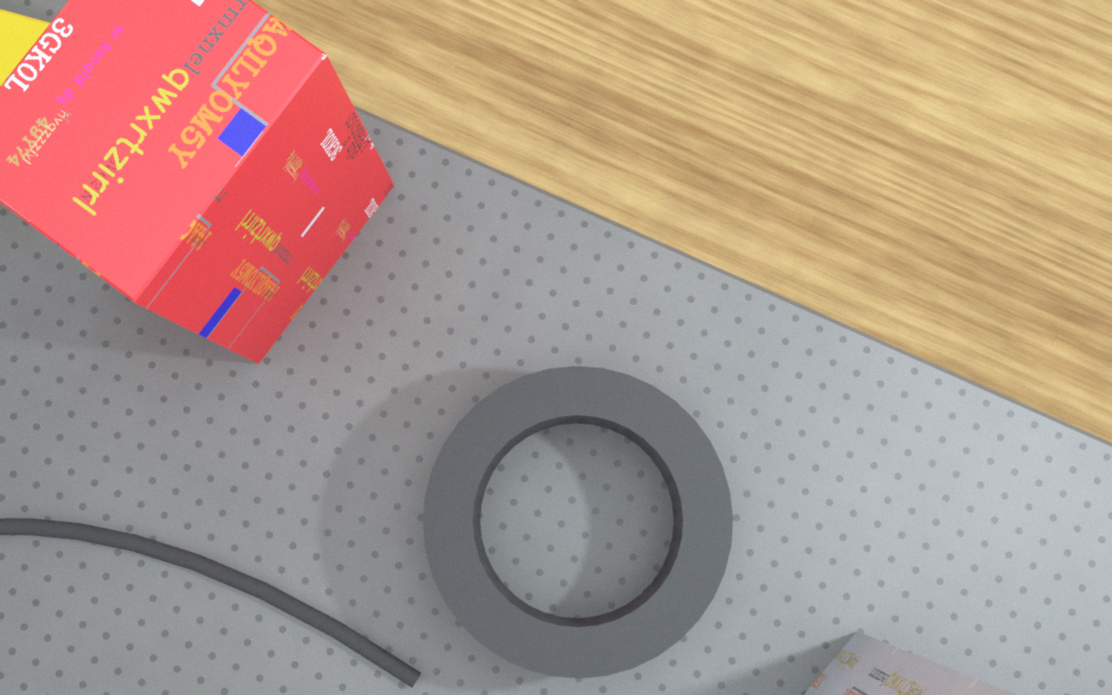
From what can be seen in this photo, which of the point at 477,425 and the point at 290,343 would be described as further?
the point at 290,343

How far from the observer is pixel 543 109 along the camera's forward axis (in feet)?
4.542

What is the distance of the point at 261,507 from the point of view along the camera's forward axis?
57.7 centimetres

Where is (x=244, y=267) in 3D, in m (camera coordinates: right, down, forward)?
(-0.103, -0.027, 0.485)

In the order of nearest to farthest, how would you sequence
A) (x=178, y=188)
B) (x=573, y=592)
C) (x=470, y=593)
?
1. (x=178, y=188)
2. (x=470, y=593)
3. (x=573, y=592)

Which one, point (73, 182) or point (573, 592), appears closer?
point (73, 182)

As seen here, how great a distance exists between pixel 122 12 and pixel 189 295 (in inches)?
3.43

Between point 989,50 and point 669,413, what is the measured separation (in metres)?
0.981

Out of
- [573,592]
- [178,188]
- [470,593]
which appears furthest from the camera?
[573,592]

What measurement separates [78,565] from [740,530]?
0.260 meters

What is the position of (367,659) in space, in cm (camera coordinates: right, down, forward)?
(-7.3, 12.1, 56.6)

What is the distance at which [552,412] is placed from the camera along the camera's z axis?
0.533m

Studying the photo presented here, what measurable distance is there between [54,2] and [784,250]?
2.868ft

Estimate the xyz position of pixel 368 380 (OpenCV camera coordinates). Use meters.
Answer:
(-0.075, 0.013, 0.583)

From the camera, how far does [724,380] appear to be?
1.909 ft

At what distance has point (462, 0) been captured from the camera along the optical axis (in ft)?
4.584

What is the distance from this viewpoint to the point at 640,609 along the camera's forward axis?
0.525 metres

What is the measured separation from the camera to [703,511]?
1.734ft

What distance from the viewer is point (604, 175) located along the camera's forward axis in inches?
54.20

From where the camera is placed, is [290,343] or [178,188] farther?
[290,343]

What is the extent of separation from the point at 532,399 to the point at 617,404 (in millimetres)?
31

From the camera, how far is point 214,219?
0.429 m

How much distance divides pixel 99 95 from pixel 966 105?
110.3 centimetres
